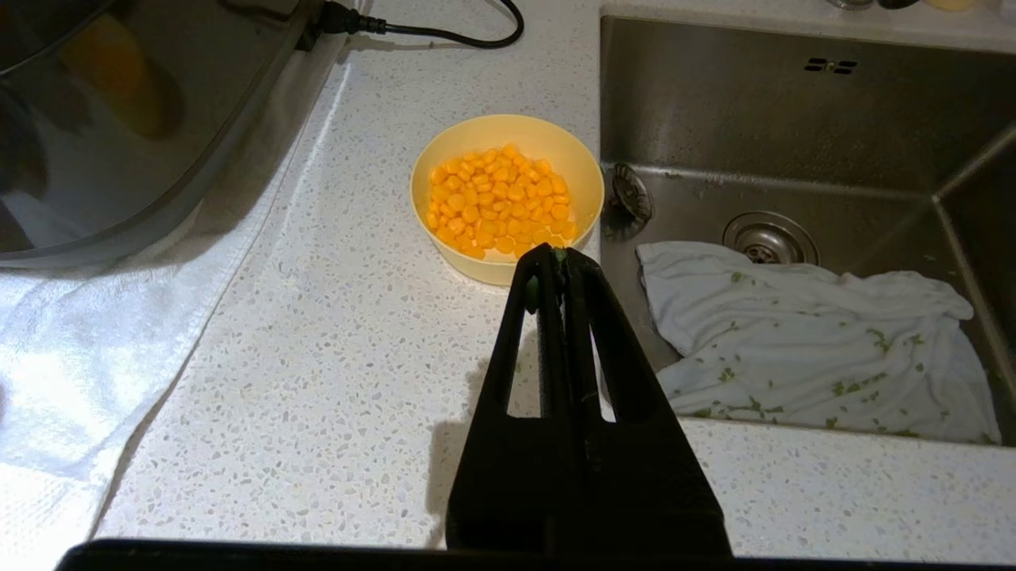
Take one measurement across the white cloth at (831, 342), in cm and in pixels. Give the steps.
Actual span ≈ 36.6 cm
Edge pixels: (654, 325), (978, 357)
Apparent span = √((978 − 654)² + (357 − 325)²) = 326 px
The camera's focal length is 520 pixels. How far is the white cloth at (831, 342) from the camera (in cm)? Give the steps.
Depth = focal length × actual span / apparent span = 520 × 36.6 / 326 = 58.4 cm
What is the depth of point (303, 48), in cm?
43.2
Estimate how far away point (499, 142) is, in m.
0.34
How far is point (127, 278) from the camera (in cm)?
35.3
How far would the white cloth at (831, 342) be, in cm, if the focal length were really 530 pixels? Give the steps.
Depth = focal length × actual span / apparent span = 530 × 36.6 / 326 = 59.5 cm
